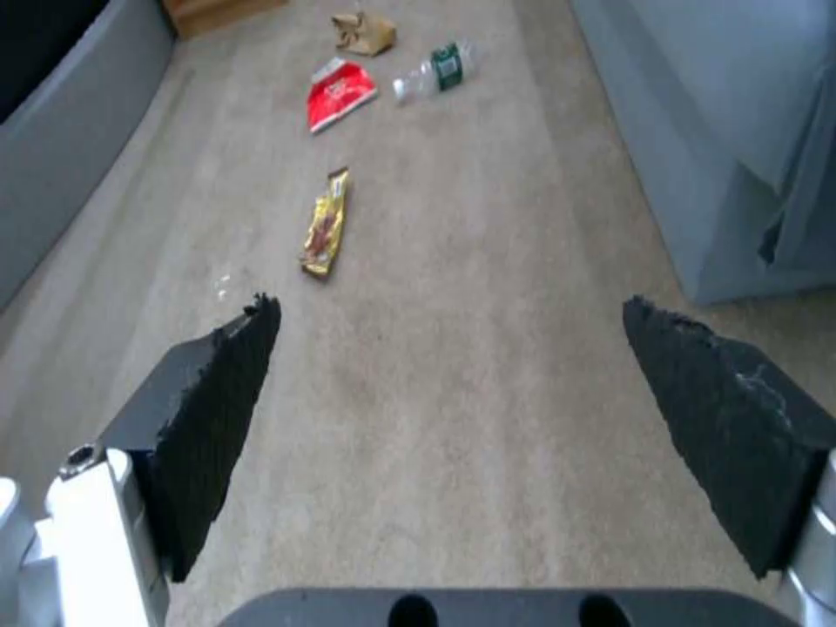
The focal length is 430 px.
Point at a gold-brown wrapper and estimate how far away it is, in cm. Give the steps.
Position in the image: (325, 224)
Edges: (313, 276), (344, 167)
Apparent span = √((344 − 313)² + (276 − 167)²) = 113 px
Actual span ≈ 19.6 cm
Depth = focal length × actual span ÷ apparent span = 430 × 19.6 ÷ 113 = 74.6 cm
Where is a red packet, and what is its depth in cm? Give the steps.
Position in the image: (340, 91)
Edges: (307, 107), (366, 70)
Apparent span = √((366 − 307)² + (107 − 70)²) = 70 px
Actual span ≈ 14.8 cm
Depth = focal length × actual span ÷ apparent span = 430 × 14.8 ÷ 70 = 90.9 cm
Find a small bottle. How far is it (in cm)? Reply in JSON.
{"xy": [434, 71], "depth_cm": 89.3}
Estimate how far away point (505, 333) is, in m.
0.581
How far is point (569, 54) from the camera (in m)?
0.867
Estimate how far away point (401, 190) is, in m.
0.783
